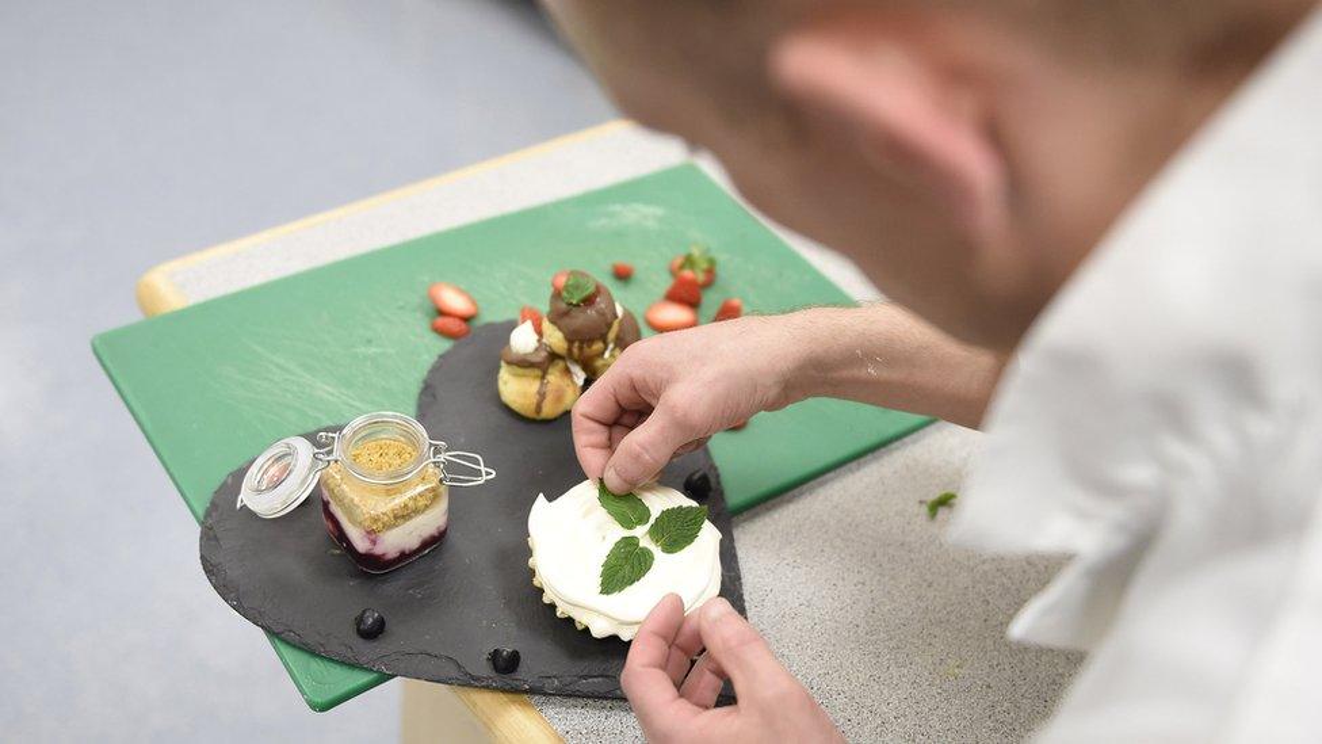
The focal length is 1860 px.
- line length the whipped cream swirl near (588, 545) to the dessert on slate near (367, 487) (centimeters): 10.9
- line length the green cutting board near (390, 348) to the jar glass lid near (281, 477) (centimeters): 13.4
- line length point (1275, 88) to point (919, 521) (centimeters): 45.9
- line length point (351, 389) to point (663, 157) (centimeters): 31.5
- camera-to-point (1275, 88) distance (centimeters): 54.6
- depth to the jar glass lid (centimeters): 93.3
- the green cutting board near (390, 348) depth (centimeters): 104.3
